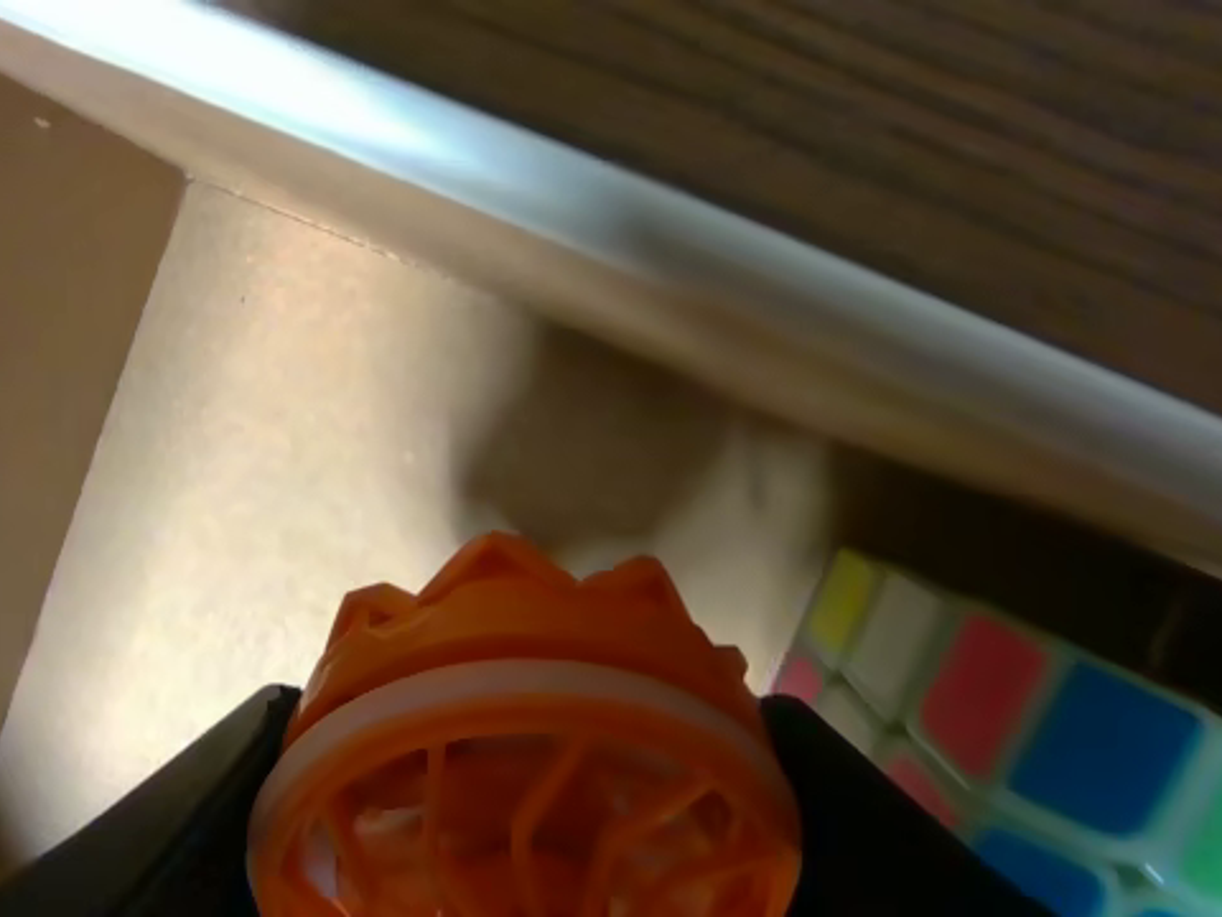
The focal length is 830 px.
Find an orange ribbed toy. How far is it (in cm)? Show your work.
Position in the image: (512, 666)
Endpoints: (291, 724), (759, 724)
Size in pixels = 759 - 291 = 468 px
Physical size ≈ 4.4 cm
Depth = focal length × physical size / size in pixels = 830 × 4.4 / 468 = 7.8 cm
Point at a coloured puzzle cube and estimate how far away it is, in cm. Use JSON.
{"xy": [1065, 750], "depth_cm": 8.2}
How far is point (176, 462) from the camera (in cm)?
14.2
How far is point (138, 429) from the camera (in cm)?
14.1
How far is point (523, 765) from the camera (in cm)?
7.3
